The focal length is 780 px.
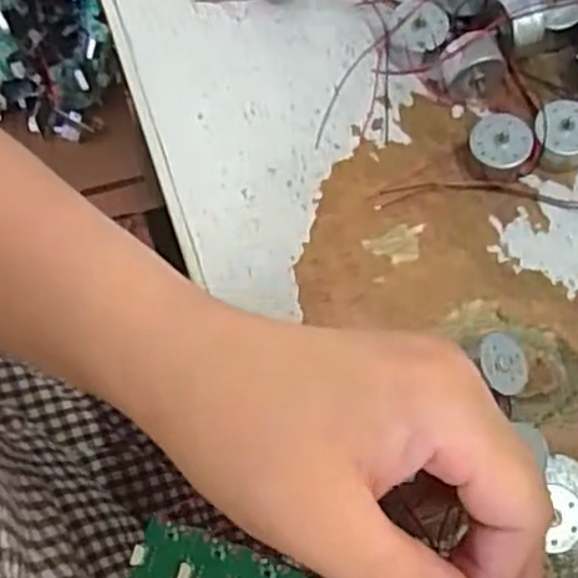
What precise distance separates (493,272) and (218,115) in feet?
0.416

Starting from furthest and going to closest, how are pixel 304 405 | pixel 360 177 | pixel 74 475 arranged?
1. pixel 74 475
2. pixel 360 177
3. pixel 304 405

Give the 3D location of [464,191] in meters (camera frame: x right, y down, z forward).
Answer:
(0.069, -0.037, 0.312)

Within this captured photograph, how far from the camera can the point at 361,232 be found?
30.9cm

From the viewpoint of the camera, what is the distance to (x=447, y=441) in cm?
18.2

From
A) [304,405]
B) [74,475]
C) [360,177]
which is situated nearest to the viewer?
[304,405]

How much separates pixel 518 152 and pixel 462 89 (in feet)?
0.120

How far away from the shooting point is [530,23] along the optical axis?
1.040 feet

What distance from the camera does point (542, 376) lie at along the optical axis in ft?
0.936

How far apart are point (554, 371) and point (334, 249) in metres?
0.095

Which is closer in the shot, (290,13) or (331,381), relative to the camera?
(331,381)

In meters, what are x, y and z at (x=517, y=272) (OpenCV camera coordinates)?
(0.088, -0.006, 0.301)

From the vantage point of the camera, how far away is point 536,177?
0.313 m

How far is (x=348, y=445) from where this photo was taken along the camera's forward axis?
18.4cm

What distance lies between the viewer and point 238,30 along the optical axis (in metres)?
0.346

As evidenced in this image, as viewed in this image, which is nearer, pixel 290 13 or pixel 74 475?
pixel 290 13

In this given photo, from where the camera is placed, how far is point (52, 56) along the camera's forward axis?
566 mm

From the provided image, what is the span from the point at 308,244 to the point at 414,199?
0.045 metres

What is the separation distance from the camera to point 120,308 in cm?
21.4

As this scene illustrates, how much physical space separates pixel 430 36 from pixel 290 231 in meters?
0.096

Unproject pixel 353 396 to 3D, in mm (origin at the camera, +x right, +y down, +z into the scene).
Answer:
(16, 26, 187)

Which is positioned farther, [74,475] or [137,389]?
[74,475]

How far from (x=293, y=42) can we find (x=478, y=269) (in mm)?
123
